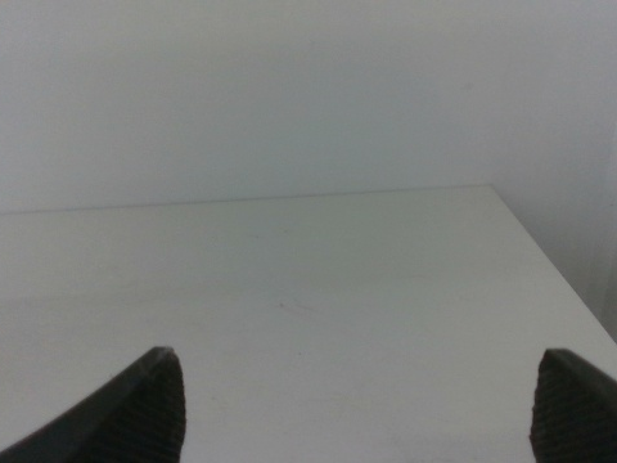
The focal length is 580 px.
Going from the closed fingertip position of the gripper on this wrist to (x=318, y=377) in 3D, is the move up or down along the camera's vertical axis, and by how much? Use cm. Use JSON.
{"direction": "down", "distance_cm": 6.6}

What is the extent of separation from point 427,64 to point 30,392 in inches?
18.38

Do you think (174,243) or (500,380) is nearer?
(500,380)

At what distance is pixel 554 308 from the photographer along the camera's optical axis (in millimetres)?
449

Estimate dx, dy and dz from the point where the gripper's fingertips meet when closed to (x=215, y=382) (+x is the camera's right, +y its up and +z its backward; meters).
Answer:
(-0.072, -0.068, -0.268)

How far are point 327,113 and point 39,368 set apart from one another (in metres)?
0.371

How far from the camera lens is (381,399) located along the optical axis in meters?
0.366

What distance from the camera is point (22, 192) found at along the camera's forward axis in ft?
2.133

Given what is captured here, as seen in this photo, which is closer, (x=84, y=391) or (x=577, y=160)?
(x=84, y=391)

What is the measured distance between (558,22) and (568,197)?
204 mm

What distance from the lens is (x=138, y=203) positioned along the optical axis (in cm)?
66.3

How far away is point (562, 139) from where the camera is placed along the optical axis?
65.0 cm

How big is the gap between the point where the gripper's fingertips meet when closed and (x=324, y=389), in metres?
0.268

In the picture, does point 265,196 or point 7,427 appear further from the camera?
point 265,196

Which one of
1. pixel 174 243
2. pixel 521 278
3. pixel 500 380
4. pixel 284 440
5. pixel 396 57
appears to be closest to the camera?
pixel 284 440

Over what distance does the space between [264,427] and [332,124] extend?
369 mm

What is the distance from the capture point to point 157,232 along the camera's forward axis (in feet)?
1.905

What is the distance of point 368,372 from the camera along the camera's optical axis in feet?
1.280

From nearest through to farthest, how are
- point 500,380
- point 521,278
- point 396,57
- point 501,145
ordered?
1. point 500,380
2. point 521,278
3. point 396,57
4. point 501,145

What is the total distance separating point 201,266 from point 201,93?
0.638 ft

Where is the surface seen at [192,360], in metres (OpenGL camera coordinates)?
(-0.080, -0.090, -0.407)

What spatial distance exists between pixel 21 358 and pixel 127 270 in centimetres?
12.5

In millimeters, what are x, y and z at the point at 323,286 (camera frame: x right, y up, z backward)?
(13, -46, -492)

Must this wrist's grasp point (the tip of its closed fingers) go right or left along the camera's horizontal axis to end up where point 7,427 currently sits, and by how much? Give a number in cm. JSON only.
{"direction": "left", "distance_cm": 19.1}

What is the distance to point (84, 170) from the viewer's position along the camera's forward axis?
64.1 cm

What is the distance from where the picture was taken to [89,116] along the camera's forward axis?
0.612m

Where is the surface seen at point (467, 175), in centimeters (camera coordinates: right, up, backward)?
(18.3, 6.5, -66.5)
